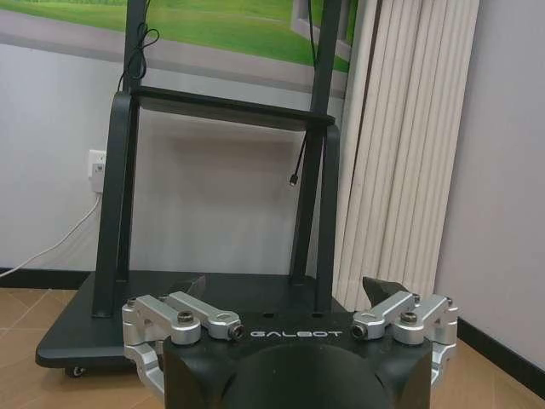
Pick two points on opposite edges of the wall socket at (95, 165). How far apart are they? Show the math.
Physical span ≈ 12.1 cm
Edges: (94, 190), (97, 150)
Span in the image = √((97 - 94)² + (190 - 150)²) = 40 px
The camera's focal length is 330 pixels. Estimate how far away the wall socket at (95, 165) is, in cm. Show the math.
Depth = focal length × physical span / span in the image = 330 × 12.1 / 40 = 99.8 cm
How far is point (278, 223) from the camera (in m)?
1.123
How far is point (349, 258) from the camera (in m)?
1.026
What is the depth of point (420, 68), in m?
0.980
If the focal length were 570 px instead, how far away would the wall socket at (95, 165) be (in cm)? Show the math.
Depth = focal length × physical span / span in the image = 570 × 12.1 / 40 = 172.4 cm
